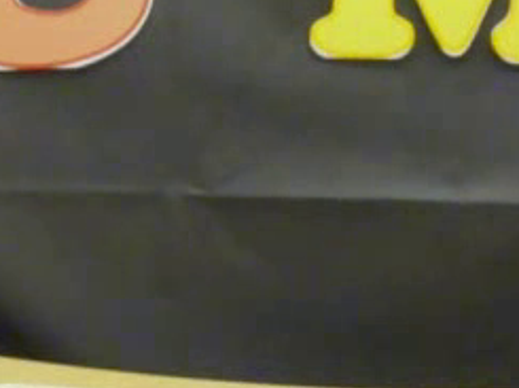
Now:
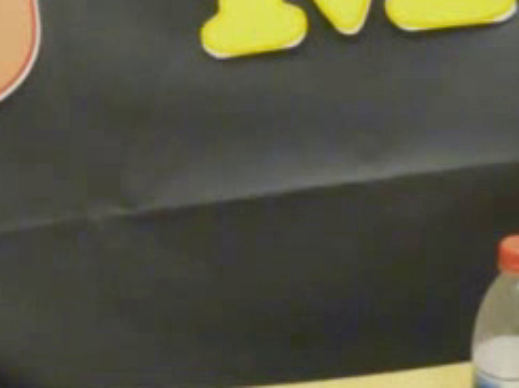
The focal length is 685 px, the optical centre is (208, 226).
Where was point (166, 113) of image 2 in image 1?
[260, 102]
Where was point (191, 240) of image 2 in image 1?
[261, 232]
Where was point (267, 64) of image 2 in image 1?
[369, 71]
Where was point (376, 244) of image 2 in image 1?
[441, 264]
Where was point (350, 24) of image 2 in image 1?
[455, 46]
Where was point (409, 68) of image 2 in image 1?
[504, 99]
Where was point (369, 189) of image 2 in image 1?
[446, 208]
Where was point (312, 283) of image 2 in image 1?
[371, 293]
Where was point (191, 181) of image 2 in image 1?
[274, 172]
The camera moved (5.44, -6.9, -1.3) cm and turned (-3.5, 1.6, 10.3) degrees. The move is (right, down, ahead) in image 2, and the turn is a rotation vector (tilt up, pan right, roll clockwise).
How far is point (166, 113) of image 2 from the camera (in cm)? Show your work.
In image 1: (260, 102)
Lens distortion: too large to triangulate
Depth by eye ≈ 76.0 cm
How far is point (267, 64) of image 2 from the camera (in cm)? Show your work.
In image 1: (369, 71)
Lens distortion: too large to triangulate
Depth by eye ≈ 74.1 cm
